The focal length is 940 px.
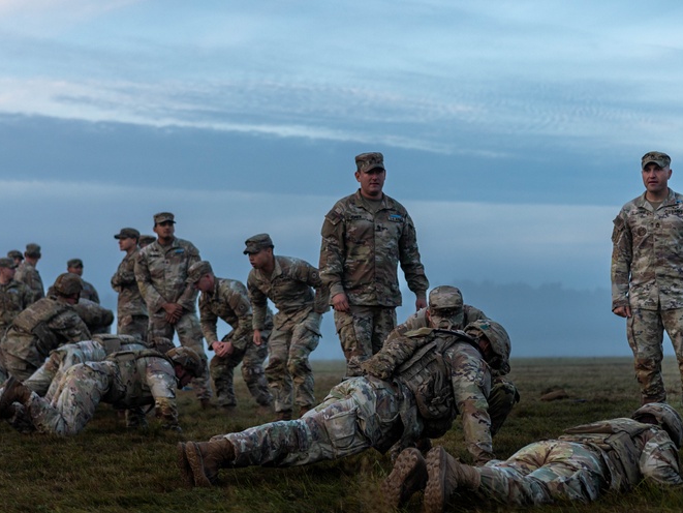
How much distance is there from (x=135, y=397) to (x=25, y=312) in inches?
122

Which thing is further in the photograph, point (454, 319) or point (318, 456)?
point (454, 319)

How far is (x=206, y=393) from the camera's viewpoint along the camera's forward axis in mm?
13633

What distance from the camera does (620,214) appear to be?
9.76 m

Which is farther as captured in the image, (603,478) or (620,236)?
(620,236)

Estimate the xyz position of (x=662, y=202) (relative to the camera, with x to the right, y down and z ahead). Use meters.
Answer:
(3.24, -0.55, 9.49)

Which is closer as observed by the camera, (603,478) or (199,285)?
(603,478)

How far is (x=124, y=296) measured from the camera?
16304 mm

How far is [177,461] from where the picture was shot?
24.3 ft

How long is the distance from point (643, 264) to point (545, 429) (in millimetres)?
1923

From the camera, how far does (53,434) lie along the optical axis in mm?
9173

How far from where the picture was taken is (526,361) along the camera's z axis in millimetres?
30853

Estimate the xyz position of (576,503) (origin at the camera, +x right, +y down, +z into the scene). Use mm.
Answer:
(1294, 1360, 5197)

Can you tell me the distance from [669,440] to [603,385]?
33.2 feet

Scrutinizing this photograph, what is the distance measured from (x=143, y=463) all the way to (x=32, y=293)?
451 inches

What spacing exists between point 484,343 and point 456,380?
458mm

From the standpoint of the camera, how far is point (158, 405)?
9.45 metres

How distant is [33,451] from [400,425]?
370 cm

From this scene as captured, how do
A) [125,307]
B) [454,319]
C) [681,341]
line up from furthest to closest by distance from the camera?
[125,307] → [681,341] → [454,319]

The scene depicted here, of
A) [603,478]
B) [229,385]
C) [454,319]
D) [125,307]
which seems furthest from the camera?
[125,307]

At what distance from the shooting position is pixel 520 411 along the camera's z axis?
11.2 metres

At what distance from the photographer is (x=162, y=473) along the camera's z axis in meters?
6.91

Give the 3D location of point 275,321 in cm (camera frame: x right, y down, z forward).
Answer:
(-82, 80, 1168)
